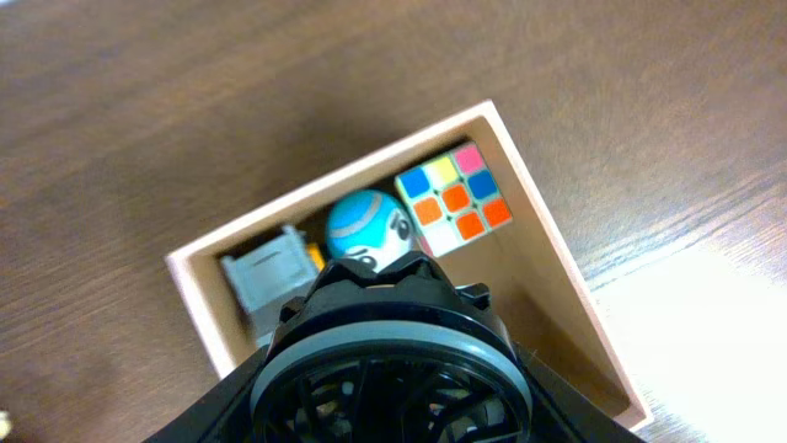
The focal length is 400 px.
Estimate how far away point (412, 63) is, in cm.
31.8
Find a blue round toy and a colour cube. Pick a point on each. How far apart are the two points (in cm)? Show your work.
Blue round toy: at (370, 225), depth ≈ 24.9 cm
Colour cube: at (449, 192), depth ≈ 25.3 cm
Gap across the image ≈ 5.4 cm
Depth gap = 25.3 - 24.9 = 0.4 cm
Straight-line distance = sqrt(gap across the image^2 + depth gap^2) = sqrt(5.4^2 + 0.4^2) = 5.4 cm
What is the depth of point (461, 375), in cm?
7.5
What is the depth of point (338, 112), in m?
0.313
